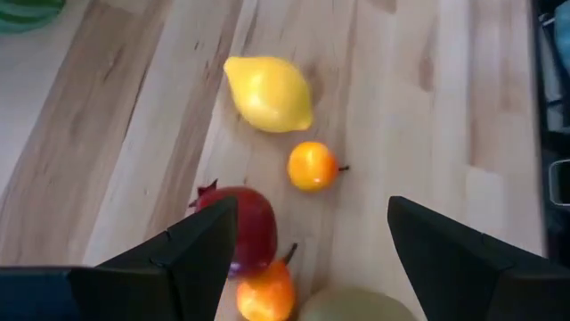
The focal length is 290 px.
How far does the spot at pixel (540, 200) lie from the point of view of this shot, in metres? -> 0.276 metres.
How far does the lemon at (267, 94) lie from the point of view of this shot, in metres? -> 0.167 metres.
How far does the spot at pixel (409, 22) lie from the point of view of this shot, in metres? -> 0.267 metres.
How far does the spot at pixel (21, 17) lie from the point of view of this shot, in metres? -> 0.142 metres.
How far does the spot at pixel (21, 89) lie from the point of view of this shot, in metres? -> 0.154 metres.
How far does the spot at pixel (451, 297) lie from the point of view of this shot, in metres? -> 0.071 metres.
